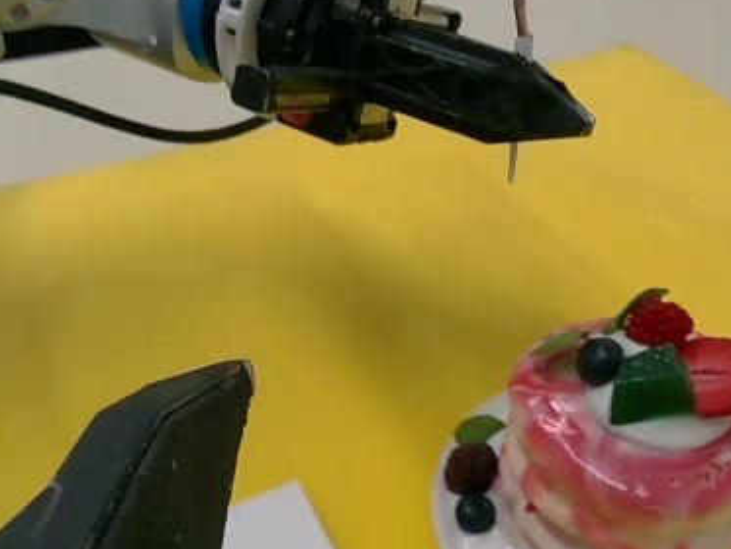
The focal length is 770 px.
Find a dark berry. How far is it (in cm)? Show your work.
Position in the image: (475, 463)
Opposite edges: (472, 444), (472, 493)
Apparent span = 493 − 444 = 49 px
Physical span ≈ 1.7 cm
Distance from the camera = focal length × physical span / apparent span = 770 × 1.7 / 49 = 26.7 cm
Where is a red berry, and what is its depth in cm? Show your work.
Position in the image: (657, 322)
Opposite edges: (626, 322), (692, 322)
Apparent span = 692 − 626 = 66 px
Physical span ≈ 2.0 cm
Distance from the camera = focal length × physical span / apparent span = 770 × 2.0 / 66 = 23.3 cm
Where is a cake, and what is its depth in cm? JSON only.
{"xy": [639, 453], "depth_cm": 20.9}
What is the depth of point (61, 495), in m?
0.066
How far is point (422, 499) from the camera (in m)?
0.280
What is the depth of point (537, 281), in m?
0.379
